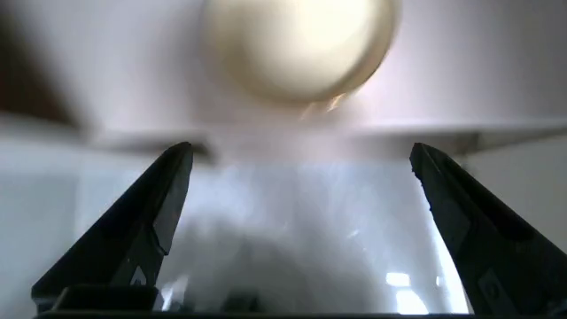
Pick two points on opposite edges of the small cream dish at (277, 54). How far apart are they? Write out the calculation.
Physical span ≈ 14.8 cm
Edges: (213, 54), (385, 54)
Apparent span = 385 - 213 = 172 px
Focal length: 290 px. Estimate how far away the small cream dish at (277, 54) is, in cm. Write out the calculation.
Distance from the camera = focal length * physical span / apparent span = 290 * 14.8 / 172 = 25.0 cm
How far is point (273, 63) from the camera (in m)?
0.254
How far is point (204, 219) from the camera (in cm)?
69.1
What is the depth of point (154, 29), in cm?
26.3
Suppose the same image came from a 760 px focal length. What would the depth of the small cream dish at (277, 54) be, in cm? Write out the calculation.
Distance from the camera = focal length * physical span / apparent span = 760 * 14.8 / 172 = 65.4 cm
